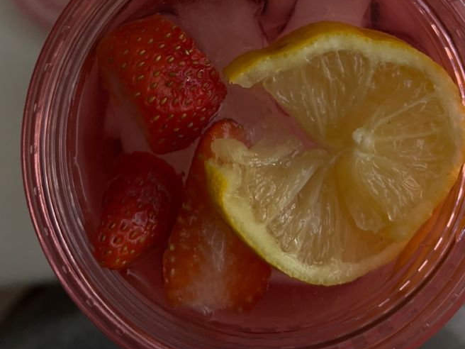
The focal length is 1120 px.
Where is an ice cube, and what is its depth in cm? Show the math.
Position in the image: (222, 23)
Opposite edges: (174, 7), (264, 36)
Size in pixels = sqrt((264 - 174)^2 + (36 - 7)^2) = 95 px
Physical size ≈ 1.9 cm
Distance from the camera = focal length * physical size / size in pixels = 1120 * 1.9 / 95 = 22.4 cm
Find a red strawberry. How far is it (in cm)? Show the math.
Position in the image: (210, 247)
Opposite edges: (207, 130), (215, 309)
Size in pixels = sqrt((215 - 207)^2 + (309 - 130)^2) = 179 px
Physical size ≈ 3.3 cm
Distance from the camera = focal length * physical size / size in pixels = 1120 * 3.3 / 179 = 20.6 cm
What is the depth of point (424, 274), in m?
0.211
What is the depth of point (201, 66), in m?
0.209
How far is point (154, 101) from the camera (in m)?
0.205
